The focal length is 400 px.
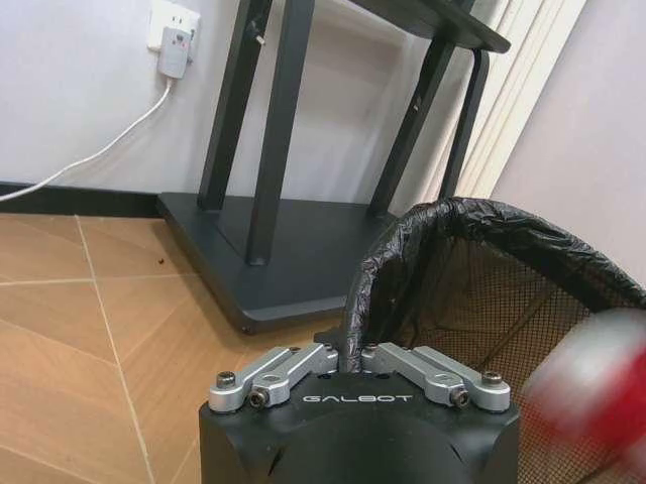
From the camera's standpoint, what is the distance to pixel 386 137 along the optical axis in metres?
1.18

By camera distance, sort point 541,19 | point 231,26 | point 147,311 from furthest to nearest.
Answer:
1. point 541,19
2. point 231,26
3. point 147,311

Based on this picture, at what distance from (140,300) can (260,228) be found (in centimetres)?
22.9

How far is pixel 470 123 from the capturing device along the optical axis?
0.94 m

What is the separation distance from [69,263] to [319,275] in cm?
43.1

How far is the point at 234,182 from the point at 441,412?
90.5 centimetres

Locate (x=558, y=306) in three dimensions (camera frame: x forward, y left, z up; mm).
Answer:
(263, -156, -38)

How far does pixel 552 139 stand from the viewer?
124.8cm

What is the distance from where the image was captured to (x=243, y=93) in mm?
728

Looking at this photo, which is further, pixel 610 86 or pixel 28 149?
pixel 610 86

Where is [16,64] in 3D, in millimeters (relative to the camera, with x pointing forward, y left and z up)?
(641, 499, 300)

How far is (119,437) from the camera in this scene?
0.44 meters

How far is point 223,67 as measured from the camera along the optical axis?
0.82 m

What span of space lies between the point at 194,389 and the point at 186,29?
63.9cm

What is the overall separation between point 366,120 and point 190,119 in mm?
490

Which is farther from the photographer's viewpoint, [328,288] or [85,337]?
[328,288]

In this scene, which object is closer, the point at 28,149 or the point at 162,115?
the point at 28,149

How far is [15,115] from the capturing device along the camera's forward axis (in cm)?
67.3

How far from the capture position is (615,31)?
1114mm

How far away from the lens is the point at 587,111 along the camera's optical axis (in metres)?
1.17

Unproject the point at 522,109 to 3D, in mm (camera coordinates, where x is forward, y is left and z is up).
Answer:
(1227, -615, 433)

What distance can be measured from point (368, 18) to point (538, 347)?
3.009 ft

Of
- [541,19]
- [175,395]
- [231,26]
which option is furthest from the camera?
[541,19]
